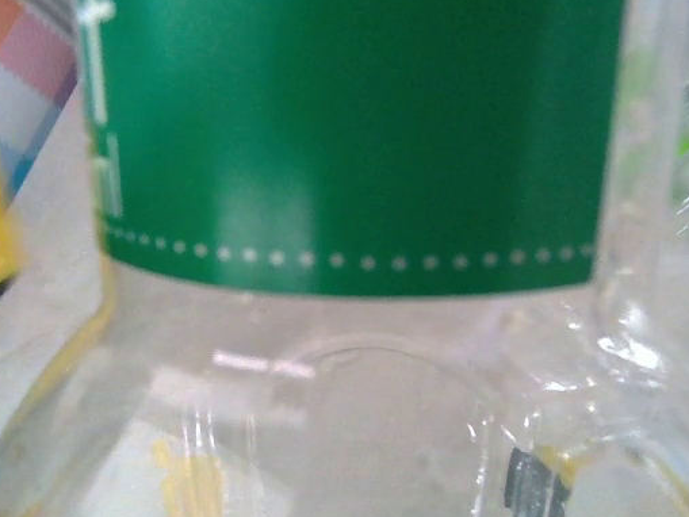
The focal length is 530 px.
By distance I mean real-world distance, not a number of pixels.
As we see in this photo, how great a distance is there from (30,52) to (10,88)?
2.37 inches

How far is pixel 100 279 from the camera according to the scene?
533 mm

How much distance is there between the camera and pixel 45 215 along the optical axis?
62.7 centimetres

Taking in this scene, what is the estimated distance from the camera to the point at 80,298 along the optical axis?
535 mm

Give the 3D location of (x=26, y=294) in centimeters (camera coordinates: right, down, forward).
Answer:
(-34.7, 3.9, 58.0)

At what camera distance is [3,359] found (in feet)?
1.813

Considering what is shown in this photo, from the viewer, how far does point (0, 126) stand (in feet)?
2.349

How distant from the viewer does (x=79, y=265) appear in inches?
21.96

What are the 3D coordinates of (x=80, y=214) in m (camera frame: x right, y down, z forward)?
(-0.294, -0.049, 0.595)

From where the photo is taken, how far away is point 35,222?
2.070ft

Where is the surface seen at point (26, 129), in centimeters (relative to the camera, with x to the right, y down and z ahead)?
(-44.1, -17.9, 74.5)

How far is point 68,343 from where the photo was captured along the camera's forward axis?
20.26 inches

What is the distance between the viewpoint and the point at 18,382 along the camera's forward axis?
52.5 centimetres
